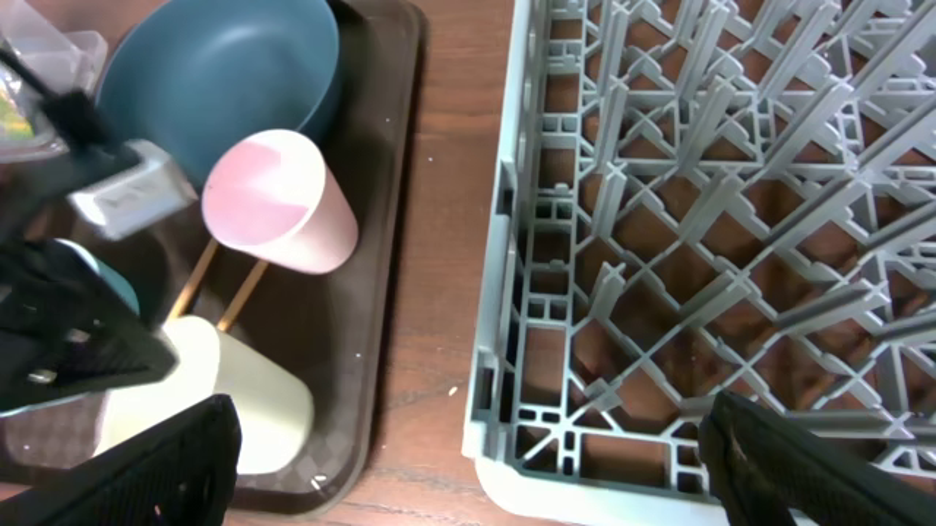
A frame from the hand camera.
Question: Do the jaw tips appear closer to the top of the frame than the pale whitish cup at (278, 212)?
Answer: no

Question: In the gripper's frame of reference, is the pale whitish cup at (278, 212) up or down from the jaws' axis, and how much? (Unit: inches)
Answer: 1.1 in down

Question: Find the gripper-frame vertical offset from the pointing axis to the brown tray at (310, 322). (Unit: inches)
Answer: 4.2 in down

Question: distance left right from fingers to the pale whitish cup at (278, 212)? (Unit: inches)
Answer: 4.8 in to the left

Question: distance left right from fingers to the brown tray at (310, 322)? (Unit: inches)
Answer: 4.3 in to the left

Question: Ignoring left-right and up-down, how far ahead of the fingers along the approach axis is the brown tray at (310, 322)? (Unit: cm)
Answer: 21.1 cm

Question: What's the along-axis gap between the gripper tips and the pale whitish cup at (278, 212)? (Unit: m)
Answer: 0.221 m

